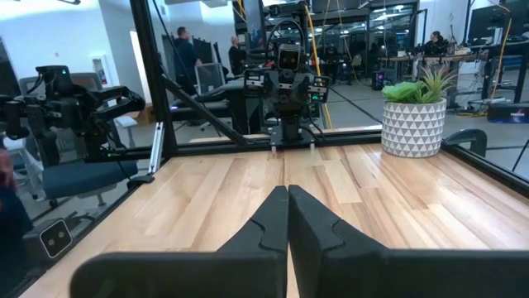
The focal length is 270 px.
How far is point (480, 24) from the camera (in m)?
3.880
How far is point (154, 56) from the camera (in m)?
0.707
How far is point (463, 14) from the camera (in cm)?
464.8
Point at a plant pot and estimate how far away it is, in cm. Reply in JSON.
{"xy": [414, 121], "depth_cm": 59.1}
